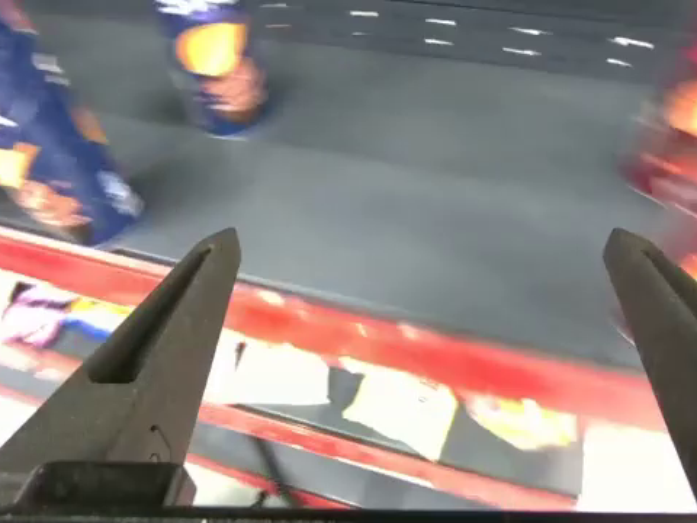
Judge whether pixel (288, 398) lies more than 50 inches away from the camera. (yes/no) No.
Judge whether pixel (321, 83) lies more than 30 inches away from the camera. (yes/no) No.
Judge whether pixel (250, 44) lies more than 40 inches away from the camera. (yes/no) No.
